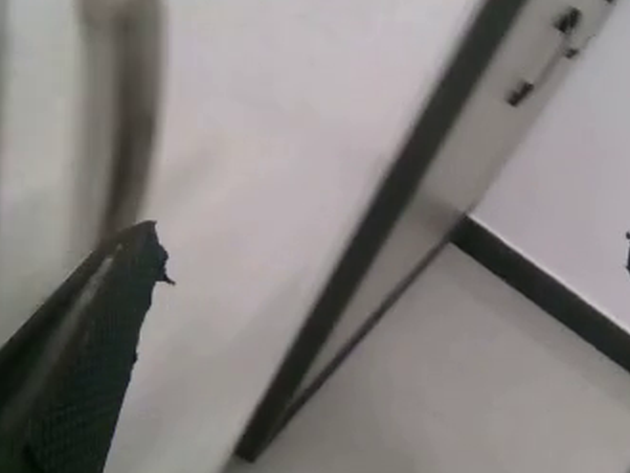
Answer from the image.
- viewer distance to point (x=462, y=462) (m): 0.931
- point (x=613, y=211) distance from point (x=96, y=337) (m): 1.112
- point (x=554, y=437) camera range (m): 1.008
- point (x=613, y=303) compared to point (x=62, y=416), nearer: point (x=62, y=416)
